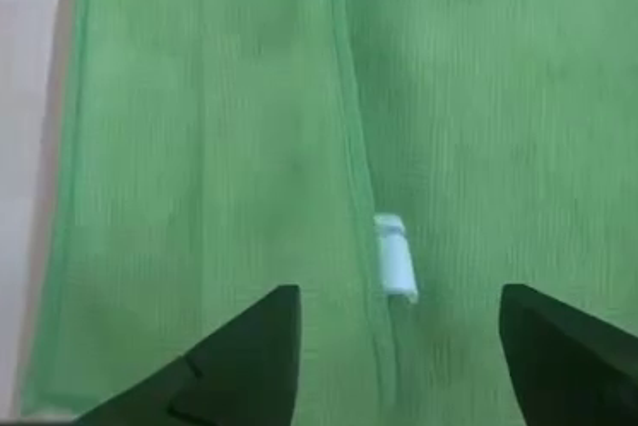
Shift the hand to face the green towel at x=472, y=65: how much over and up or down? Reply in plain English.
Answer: 2.4 cm to the right and 3.9 cm up in the tool frame.
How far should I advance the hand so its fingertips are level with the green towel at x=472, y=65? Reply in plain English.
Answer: 6.1 cm from the fingertips.
